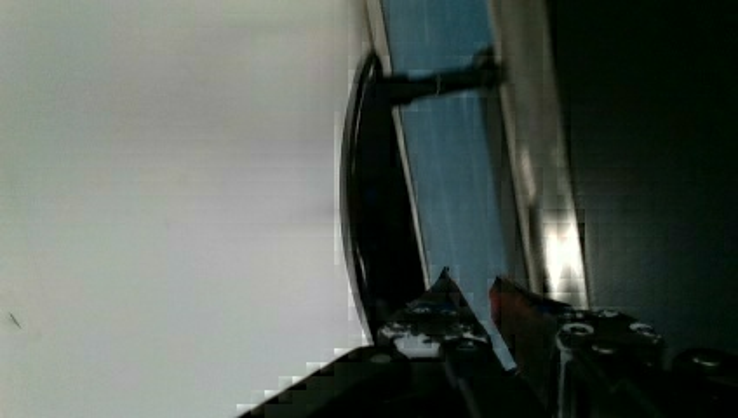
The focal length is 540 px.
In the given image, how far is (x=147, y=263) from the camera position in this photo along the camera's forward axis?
378 millimetres

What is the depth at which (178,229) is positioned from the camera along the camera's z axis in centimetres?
38.1

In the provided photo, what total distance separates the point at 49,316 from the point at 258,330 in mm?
140

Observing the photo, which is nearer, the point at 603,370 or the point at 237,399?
the point at 603,370

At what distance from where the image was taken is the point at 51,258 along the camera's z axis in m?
0.366

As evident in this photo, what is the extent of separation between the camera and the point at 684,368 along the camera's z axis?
3.71 inches

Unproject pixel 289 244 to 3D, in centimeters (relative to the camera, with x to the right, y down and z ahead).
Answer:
(-6.3, 3.0, 38.8)

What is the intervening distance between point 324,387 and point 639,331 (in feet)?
0.244

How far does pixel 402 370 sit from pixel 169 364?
327mm

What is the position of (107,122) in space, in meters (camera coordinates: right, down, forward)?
(-0.186, -0.055, 0.371)

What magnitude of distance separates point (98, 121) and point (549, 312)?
0.340 meters

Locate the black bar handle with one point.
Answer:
(369, 190)

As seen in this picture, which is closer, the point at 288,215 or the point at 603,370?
the point at 603,370

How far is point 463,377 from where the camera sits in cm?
8.5

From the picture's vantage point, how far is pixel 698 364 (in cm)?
9.5

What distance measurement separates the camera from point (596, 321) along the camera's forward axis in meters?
0.132

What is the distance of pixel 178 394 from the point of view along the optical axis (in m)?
0.381

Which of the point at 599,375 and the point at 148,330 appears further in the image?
the point at 148,330
